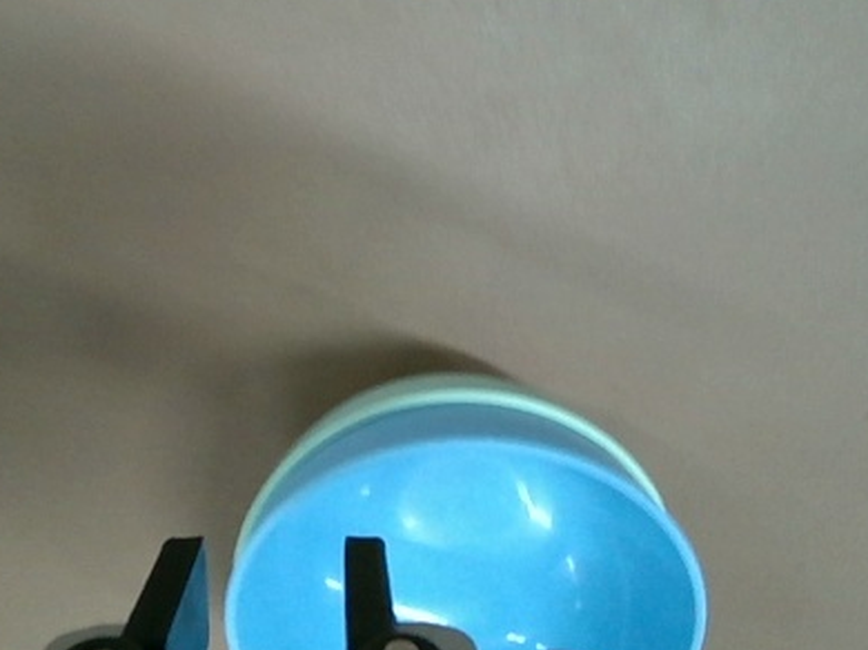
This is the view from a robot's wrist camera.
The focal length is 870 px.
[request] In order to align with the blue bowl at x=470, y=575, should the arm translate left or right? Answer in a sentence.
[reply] It's right for the blue bowl at x=470, y=575.
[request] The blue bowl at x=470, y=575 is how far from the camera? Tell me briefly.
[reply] 29.9 centimetres, roughly.
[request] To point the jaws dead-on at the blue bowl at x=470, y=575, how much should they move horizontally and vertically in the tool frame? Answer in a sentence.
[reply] It's 5.9 centimetres right and 5.8 centimetres down.
